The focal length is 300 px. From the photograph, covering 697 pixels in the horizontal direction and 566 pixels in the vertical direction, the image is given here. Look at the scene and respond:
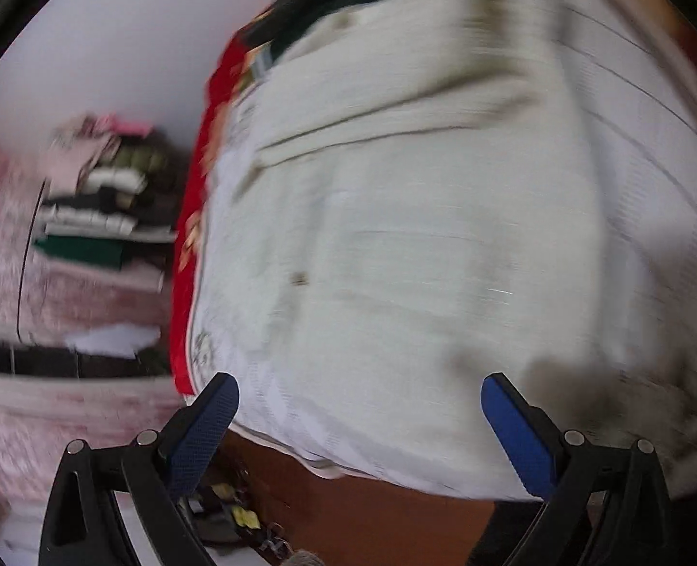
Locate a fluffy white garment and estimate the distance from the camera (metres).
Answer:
(428, 260), 0.206 metres

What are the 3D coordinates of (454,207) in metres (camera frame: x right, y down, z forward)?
(0.072, -0.052, 0.191)

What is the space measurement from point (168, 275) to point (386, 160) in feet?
5.994

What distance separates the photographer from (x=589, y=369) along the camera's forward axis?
11.6cm

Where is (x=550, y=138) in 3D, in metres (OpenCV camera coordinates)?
(0.121, -0.088, 0.134)

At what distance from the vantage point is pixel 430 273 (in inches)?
8.06

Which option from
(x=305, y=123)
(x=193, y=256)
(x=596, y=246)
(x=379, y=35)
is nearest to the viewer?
(x=596, y=246)

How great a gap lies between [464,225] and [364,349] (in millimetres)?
124

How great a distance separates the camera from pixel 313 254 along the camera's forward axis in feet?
0.970

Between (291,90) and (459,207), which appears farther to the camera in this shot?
(291,90)

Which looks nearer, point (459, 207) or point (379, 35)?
point (459, 207)

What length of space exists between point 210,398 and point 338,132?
27.9cm

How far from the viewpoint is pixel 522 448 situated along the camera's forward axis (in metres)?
0.070

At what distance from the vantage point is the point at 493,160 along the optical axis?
169 millimetres

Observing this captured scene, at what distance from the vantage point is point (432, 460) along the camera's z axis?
6.81 inches

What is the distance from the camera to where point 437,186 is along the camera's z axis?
202 mm

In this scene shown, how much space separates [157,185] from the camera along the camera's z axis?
1.440m

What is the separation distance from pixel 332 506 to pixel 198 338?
3.227ft
